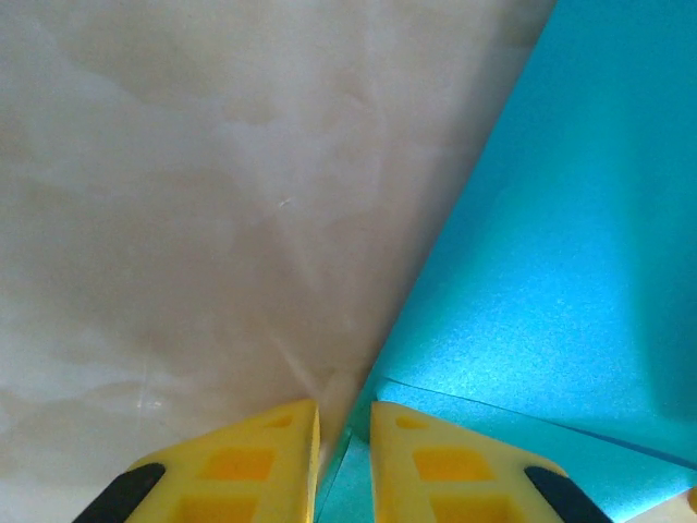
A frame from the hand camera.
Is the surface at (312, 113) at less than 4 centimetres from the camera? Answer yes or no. no
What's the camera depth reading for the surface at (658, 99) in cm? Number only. 8.4
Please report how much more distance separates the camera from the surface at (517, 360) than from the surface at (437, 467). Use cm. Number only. 2.4
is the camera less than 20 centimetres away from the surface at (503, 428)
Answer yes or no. yes
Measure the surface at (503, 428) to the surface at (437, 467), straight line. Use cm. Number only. 3.6
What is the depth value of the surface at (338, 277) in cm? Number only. 8.7
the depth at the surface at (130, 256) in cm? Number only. 8.0
